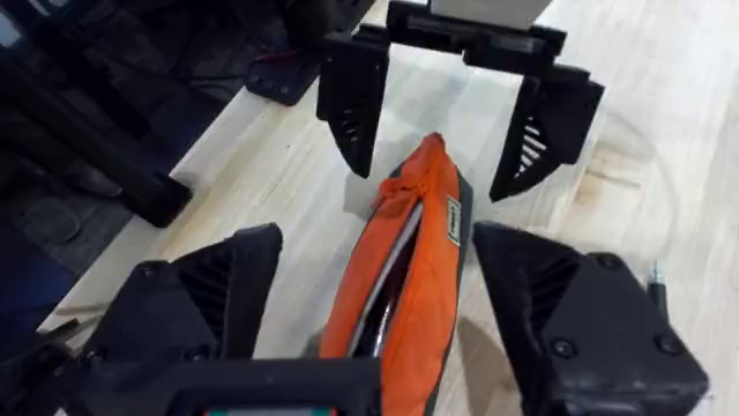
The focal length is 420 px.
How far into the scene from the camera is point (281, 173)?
1.354 ft

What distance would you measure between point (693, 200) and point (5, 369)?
576 millimetres

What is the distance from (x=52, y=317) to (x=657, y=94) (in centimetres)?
59.3

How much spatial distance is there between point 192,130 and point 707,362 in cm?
158.1

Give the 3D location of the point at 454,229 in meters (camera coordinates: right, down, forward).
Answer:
(0.059, 0.020, 0.316)

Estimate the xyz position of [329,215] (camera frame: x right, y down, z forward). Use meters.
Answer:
(-0.041, 0.012, 0.386)

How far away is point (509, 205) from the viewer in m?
0.369

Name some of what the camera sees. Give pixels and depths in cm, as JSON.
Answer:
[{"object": "bag", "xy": [403, 277], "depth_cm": 25.5}]

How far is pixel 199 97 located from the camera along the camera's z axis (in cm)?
161.0

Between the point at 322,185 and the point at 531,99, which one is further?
the point at 322,185

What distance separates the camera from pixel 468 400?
30.3 centimetres

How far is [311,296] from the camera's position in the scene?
13.89 inches

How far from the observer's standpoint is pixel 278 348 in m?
0.336

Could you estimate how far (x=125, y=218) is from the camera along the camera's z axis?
1.458 meters

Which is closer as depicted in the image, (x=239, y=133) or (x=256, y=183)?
(x=256, y=183)

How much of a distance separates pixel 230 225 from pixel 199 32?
5.503ft

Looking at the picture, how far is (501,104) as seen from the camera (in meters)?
0.419

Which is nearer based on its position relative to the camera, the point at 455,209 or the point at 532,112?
the point at 532,112
